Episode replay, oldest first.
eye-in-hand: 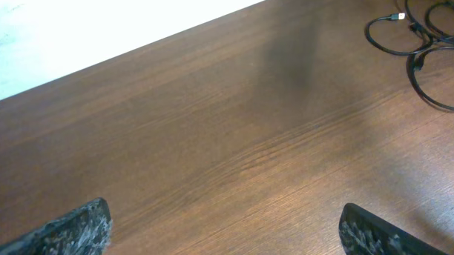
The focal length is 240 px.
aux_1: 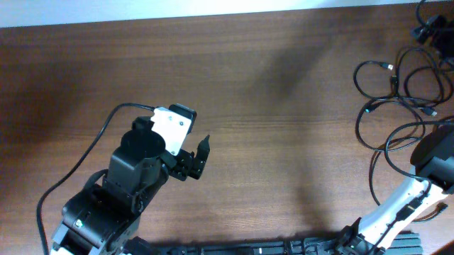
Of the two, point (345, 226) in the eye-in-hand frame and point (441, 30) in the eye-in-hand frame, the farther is point (441, 30) in the eye-in-hand frame.
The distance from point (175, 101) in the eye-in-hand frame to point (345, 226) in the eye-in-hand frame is 46.7 cm.
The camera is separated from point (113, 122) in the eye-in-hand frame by 50.5 cm.
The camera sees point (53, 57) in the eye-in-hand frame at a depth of 53.9 cm.
